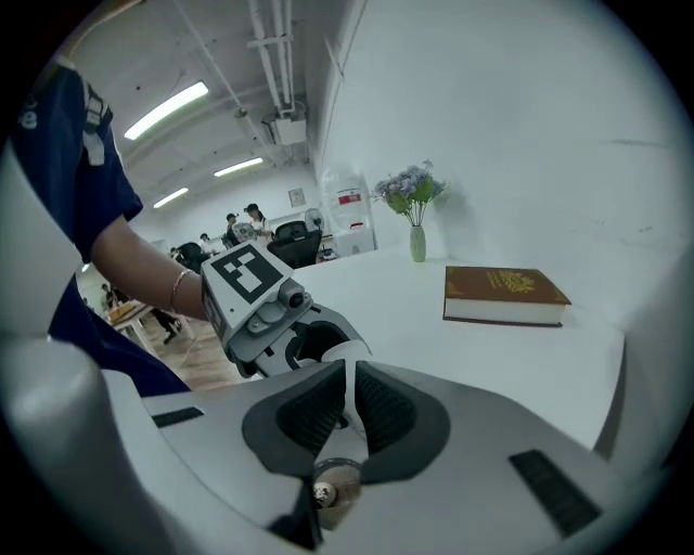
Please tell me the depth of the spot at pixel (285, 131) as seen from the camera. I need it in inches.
~99.0 in
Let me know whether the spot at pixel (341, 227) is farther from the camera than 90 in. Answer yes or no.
No
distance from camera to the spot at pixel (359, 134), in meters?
~0.989 m
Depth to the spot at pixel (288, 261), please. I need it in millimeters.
~1587 mm
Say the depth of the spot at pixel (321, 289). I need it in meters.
~0.512 m
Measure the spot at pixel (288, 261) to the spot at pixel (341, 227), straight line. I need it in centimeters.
~64.0 cm
